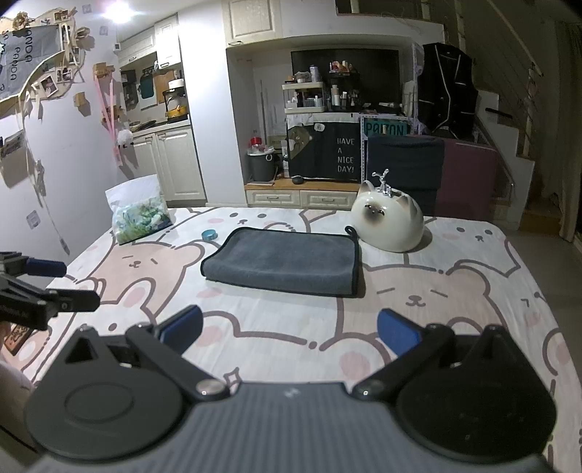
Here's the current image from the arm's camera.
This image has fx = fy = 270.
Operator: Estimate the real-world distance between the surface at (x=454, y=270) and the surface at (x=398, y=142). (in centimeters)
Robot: 83.8 centimeters
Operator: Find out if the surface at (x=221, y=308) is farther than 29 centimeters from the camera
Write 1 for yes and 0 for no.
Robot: 1
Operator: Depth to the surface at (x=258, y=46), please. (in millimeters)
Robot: 1771 millimeters
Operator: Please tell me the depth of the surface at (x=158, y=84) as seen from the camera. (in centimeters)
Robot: 238.2 centimeters
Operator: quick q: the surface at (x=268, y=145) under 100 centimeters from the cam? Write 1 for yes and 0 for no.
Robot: 0
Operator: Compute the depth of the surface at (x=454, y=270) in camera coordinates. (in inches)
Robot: 18.7 inches
